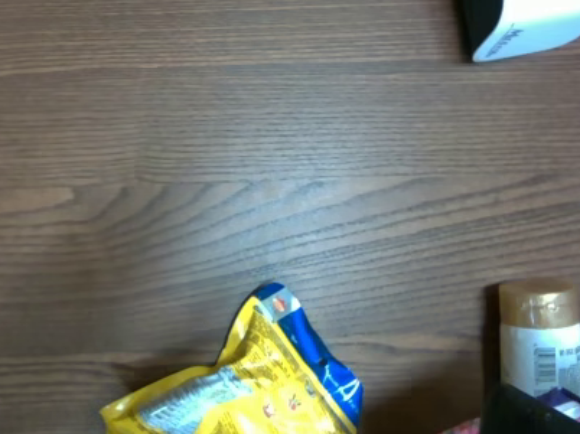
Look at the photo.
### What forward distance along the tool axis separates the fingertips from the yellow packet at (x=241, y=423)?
16.5 cm ahead.

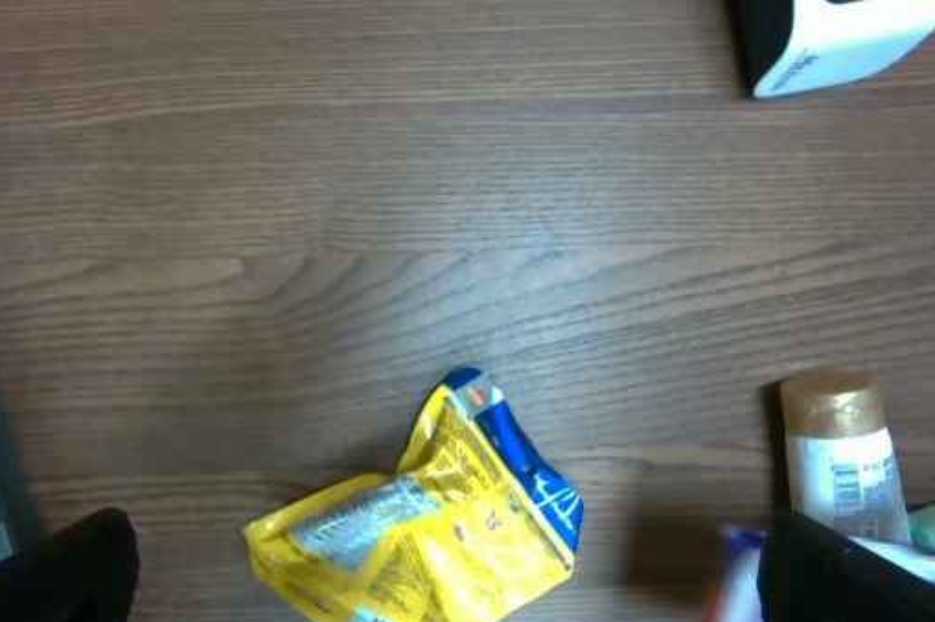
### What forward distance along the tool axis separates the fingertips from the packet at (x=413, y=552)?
17.5 cm ahead.

